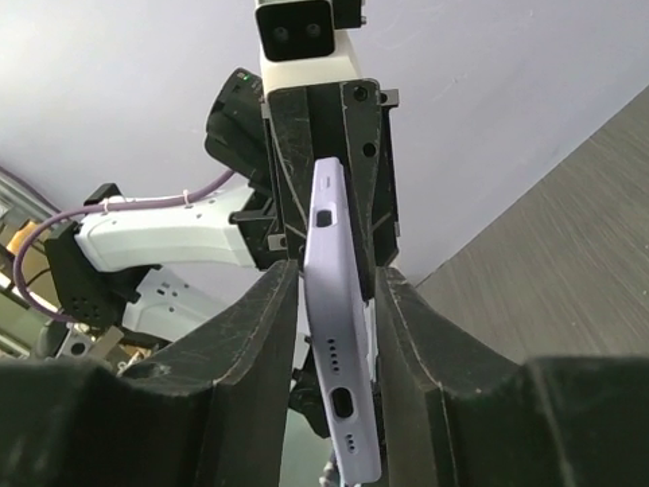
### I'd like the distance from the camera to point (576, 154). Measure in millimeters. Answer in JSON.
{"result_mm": 692}

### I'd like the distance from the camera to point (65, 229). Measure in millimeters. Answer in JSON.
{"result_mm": 494}

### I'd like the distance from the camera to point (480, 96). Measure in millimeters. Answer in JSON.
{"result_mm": 741}

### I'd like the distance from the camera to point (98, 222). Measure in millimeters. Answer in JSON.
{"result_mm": 495}

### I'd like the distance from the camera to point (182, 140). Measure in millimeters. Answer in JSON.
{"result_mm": 806}

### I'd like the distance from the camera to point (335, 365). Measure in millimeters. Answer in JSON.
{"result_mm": 148}

